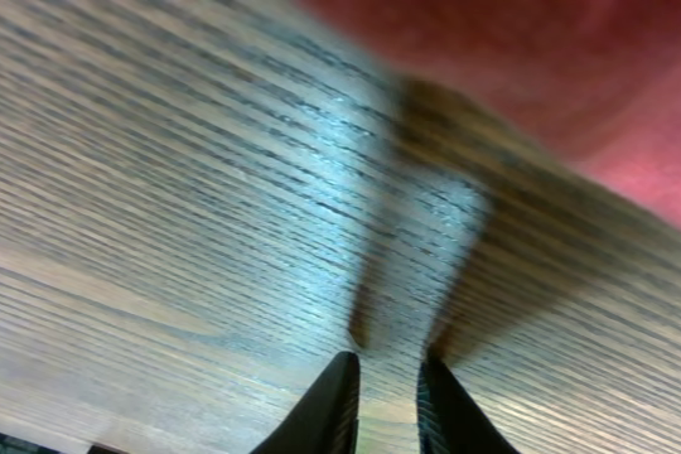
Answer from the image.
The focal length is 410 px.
| Wrist camera up/down from the gripper axis toward the red cloth at (643,82) | up |
| lateral correction for the red cloth at (643,82) | right |
